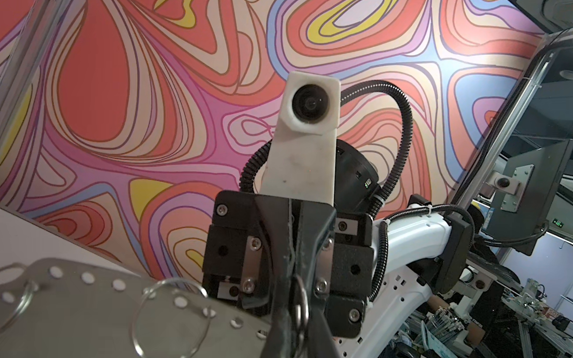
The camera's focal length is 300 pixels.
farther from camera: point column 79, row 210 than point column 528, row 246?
yes
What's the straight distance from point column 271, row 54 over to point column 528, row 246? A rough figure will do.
655 mm
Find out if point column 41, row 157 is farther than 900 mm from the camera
no
